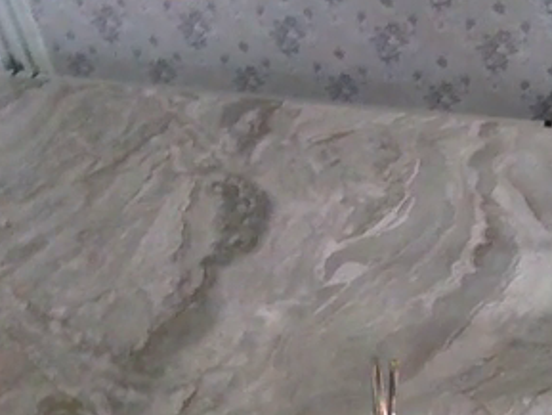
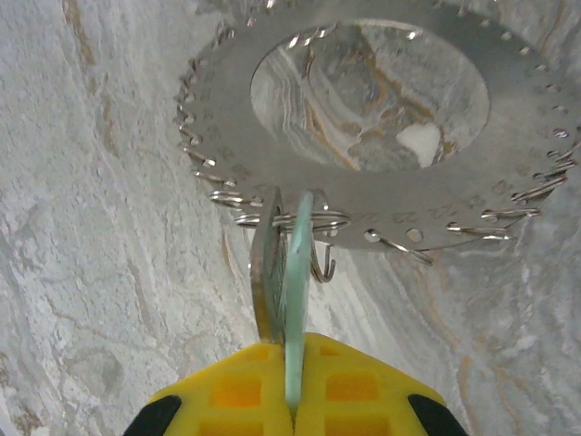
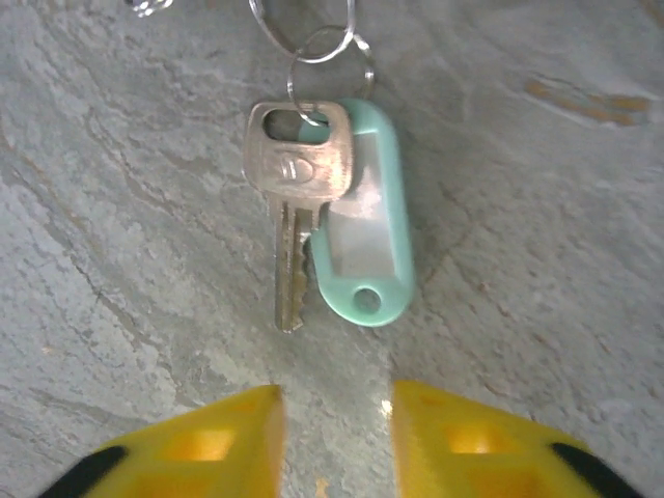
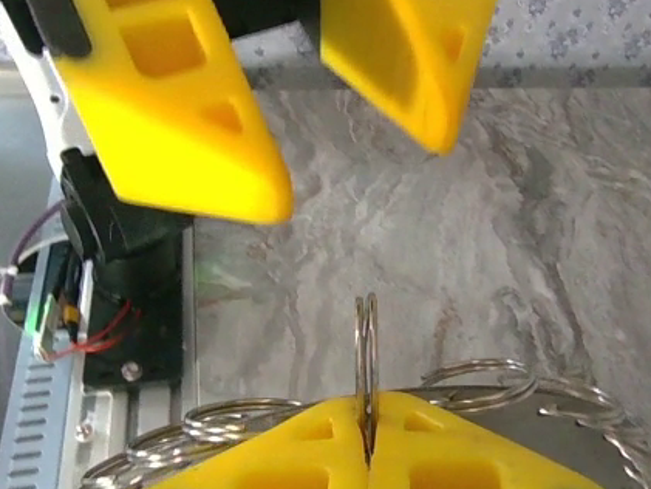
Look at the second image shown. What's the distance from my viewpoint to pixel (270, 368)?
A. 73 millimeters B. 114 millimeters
A
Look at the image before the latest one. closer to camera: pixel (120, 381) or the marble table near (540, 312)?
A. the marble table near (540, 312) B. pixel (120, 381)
A
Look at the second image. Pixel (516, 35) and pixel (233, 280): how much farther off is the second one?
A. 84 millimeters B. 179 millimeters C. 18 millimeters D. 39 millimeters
D
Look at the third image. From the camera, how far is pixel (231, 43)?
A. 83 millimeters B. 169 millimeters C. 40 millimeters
A
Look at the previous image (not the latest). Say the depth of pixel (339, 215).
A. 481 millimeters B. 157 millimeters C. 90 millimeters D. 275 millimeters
C
